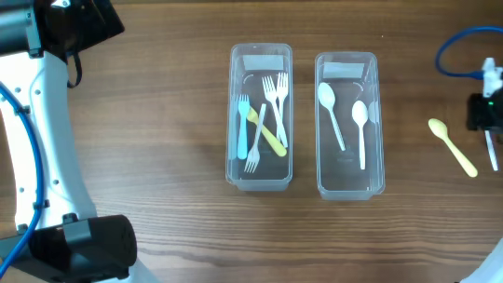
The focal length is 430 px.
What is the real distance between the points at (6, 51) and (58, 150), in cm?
11.1
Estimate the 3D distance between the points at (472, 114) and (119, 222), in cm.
65.3
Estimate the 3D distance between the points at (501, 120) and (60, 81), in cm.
70.7
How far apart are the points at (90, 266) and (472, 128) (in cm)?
70.6
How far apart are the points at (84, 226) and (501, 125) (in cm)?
72.8
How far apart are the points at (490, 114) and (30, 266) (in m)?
0.75
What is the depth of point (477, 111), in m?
0.82
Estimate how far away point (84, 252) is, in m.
0.43
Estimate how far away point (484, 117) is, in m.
0.81
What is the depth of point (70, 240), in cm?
41.5
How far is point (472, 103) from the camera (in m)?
0.82
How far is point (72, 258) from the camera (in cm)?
47.1
